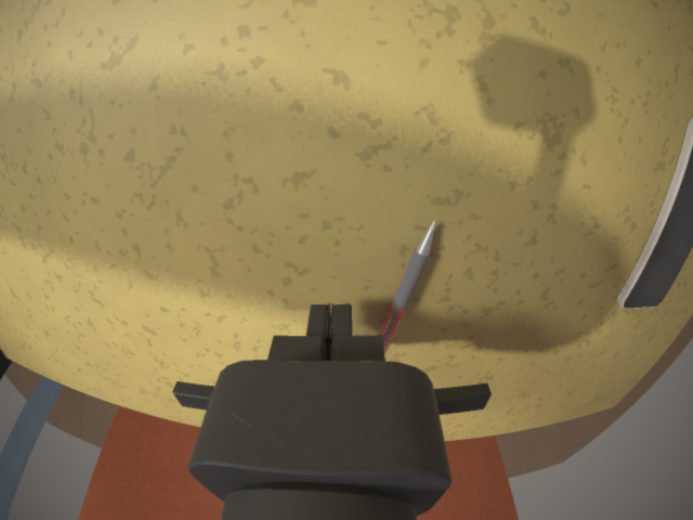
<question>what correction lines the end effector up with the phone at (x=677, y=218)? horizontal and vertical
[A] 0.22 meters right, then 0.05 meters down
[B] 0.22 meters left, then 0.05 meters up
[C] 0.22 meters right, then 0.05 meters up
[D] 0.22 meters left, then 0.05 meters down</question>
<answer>[C]</answer>
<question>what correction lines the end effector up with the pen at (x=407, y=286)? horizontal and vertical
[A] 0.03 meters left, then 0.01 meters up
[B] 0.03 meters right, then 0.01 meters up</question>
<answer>[B]</answer>
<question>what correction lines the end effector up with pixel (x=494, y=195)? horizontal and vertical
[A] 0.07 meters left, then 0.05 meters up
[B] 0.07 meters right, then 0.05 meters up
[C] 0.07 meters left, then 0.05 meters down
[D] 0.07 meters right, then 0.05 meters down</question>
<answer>[B]</answer>
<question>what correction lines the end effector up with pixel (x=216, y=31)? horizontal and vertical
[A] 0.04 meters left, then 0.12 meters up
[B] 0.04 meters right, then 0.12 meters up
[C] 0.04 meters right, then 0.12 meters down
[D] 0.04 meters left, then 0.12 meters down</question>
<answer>[A]</answer>
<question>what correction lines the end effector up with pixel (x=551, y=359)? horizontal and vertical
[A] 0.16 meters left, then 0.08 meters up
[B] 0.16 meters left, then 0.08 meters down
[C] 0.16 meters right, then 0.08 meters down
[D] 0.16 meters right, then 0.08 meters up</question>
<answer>[C]</answer>
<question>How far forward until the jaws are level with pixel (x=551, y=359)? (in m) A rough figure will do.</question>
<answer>0.03 meters</answer>
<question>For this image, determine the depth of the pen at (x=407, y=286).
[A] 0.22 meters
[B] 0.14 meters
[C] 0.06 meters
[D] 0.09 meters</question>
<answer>[B]</answer>
